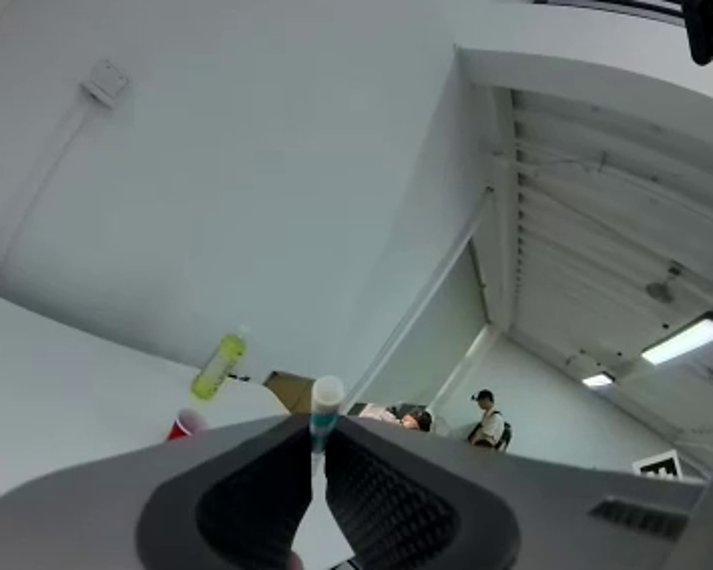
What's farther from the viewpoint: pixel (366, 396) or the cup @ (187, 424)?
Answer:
pixel (366, 396)
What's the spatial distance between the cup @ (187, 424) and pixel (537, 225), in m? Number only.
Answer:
2.8
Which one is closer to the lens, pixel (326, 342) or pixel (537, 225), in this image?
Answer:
pixel (326, 342)
